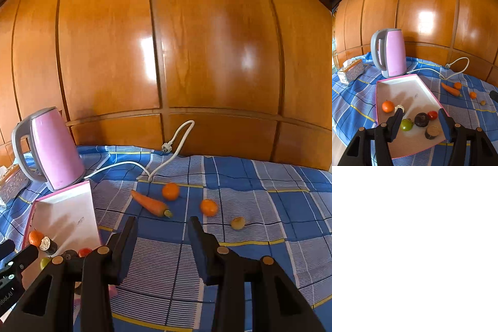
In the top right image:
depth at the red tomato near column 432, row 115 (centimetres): 20.2
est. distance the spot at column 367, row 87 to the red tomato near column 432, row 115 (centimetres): 31.2
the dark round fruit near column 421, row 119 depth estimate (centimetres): 18.9
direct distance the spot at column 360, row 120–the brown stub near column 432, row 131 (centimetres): 22.3
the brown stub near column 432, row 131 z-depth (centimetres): 15.6
